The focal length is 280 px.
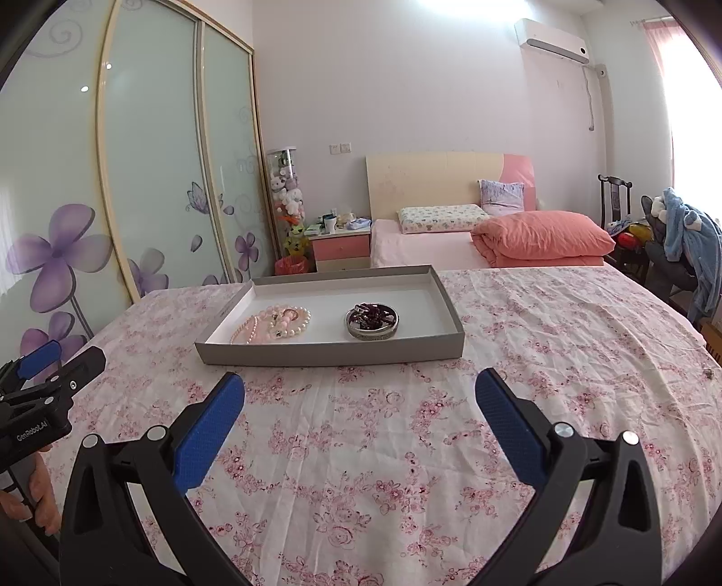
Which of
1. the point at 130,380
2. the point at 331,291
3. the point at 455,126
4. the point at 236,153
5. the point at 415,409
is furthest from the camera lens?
the point at 455,126

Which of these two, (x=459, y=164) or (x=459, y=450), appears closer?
(x=459, y=450)

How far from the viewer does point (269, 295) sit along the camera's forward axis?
492 mm

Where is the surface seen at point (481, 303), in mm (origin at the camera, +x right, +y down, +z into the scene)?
(186, 16, 399)

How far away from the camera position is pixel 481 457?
17.9cm

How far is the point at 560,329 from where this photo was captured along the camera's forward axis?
0.31 m

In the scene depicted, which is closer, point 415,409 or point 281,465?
point 281,465

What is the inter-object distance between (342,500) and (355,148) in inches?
93.26

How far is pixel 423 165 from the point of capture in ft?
6.79

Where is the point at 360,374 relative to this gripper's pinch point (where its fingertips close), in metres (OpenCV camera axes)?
(-0.001, 0.052, 0.163)

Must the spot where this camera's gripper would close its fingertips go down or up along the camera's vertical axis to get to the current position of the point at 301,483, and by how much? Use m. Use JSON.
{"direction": "down", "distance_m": 0.113}

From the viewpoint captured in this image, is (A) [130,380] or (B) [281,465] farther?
(A) [130,380]

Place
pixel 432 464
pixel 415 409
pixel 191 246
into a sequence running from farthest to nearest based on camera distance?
pixel 191 246 > pixel 415 409 > pixel 432 464

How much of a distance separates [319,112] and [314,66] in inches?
18.82

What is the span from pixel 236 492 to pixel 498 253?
1.35m

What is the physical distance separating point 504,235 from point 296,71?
2.16m

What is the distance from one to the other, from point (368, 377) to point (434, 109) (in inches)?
93.57

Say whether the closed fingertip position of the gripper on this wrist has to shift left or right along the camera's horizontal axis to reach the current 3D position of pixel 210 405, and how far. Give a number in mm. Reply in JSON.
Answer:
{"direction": "left", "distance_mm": 53}

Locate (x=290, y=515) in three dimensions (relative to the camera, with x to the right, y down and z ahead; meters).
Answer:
(-0.051, 0.164, 0.150)

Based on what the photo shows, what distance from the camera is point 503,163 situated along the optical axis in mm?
1988

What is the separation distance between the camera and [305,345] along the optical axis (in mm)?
292

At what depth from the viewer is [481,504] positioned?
142 mm

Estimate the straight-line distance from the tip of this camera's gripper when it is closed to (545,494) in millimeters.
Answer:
99

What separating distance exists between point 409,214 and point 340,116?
1045mm

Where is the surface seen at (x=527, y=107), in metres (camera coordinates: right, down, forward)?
(1.529, -1.691, 1.778)

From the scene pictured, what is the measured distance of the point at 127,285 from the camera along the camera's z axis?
31.29 inches

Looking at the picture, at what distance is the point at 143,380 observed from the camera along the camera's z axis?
0.950 ft
